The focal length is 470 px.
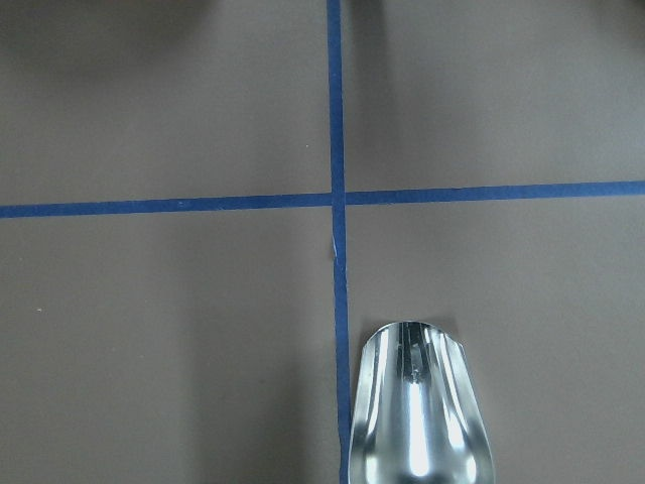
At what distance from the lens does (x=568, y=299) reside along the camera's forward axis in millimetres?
343

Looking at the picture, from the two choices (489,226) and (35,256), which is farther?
(35,256)

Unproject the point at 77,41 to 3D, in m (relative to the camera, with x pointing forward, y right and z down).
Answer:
(0.369, -0.196, -0.158)

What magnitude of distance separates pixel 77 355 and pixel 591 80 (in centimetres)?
44.5

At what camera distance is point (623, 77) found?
340 mm

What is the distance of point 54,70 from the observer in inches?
14.59

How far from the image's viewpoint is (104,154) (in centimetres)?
36.8

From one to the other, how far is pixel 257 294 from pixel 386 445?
14.2 cm

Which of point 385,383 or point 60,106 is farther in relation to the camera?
point 60,106

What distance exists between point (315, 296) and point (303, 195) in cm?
7.8

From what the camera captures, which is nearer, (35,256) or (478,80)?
(478,80)

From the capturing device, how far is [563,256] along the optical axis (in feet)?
1.12

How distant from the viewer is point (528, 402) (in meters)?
0.34

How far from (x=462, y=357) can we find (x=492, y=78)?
20.7 cm

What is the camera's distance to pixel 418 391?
33.0 centimetres

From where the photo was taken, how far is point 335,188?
355mm

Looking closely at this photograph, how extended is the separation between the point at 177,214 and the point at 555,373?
309 mm

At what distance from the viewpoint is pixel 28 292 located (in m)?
0.37

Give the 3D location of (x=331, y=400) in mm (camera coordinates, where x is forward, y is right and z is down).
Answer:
(355, 6, 122)

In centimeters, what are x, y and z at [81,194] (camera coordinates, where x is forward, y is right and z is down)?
(36.9, -19.2, -3.7)

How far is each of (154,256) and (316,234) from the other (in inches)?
5.06
